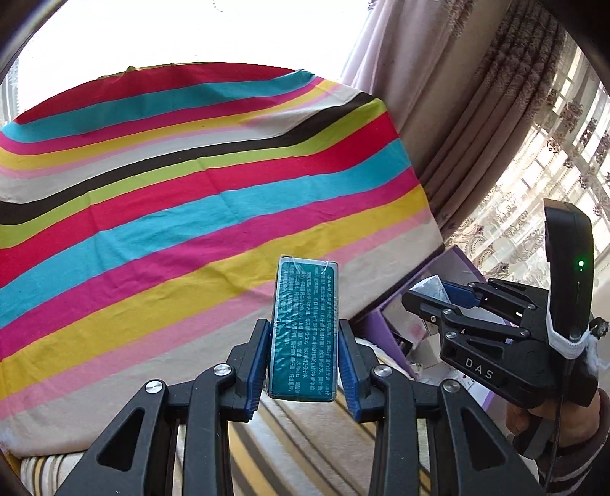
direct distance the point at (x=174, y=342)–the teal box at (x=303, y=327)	14.5 cm
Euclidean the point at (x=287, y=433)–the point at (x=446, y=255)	45.4 cm
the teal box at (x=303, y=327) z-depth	10.3 cm
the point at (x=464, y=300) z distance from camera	16.4 cm
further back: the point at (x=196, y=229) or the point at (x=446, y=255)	the point at (x=446, y=255)
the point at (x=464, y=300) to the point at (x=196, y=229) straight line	28.8 cm
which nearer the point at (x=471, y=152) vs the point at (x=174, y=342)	the point at (x=174, y=342)
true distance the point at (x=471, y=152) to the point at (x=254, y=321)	100.7 cm
